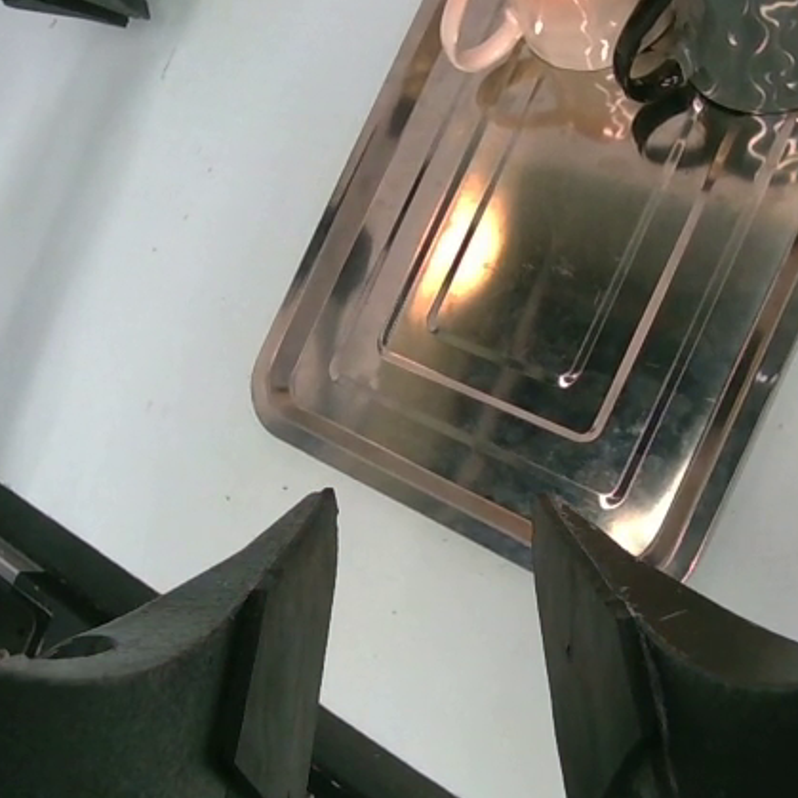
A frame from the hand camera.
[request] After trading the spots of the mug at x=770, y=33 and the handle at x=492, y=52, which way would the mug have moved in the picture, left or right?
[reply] Left
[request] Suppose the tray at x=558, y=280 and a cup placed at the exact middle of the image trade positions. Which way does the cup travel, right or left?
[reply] Right
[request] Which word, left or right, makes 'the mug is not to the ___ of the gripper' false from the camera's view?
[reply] Right
